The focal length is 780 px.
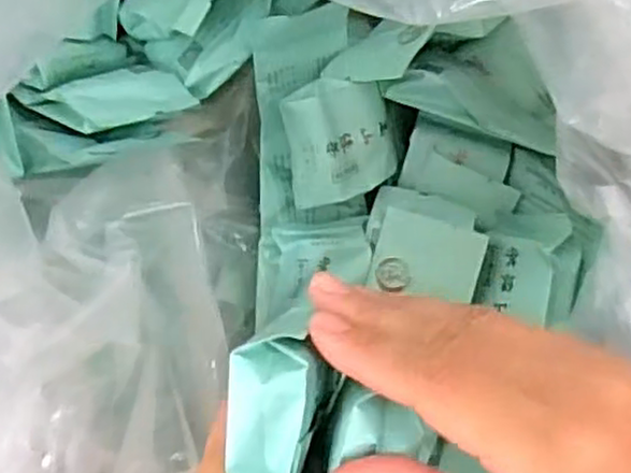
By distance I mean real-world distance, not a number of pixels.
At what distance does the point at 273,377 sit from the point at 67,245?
164mm

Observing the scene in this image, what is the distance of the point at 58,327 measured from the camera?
326 millimetres

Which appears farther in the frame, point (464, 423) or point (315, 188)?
point (315, 188)

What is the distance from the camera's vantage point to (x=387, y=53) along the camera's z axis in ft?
1.295

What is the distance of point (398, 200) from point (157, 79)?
13.9 cm

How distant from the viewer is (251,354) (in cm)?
23.5

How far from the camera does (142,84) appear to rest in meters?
0.385

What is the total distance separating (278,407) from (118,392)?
15.4cm

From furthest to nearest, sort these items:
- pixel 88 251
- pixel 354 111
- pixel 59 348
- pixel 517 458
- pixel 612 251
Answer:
pixel 354 111 → pixel 88 251 → pixel 59 348 → pixel 612 251 → pixel 517 458

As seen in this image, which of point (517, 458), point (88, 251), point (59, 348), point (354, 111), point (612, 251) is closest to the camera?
point (517, 458)

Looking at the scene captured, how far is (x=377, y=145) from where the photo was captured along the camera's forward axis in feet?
1.350

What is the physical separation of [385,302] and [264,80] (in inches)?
7.72

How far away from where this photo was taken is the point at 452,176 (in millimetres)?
424

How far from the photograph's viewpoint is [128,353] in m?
0.369

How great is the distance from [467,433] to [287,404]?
2.24 inches

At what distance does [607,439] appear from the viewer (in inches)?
7.42

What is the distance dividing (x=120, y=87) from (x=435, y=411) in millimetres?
247

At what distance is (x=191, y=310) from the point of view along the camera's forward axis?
0.395 m

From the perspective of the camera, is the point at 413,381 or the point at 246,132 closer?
the point at 413,381

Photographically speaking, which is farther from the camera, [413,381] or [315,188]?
[315,188]

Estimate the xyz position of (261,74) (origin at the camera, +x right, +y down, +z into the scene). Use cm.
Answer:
(-2.8, -8.5, 40.5)

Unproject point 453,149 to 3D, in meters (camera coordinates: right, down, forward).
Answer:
(0.076, -0.048, 0.422)

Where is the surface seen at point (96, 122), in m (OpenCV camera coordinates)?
(-0.102, -0.054, 0.365)
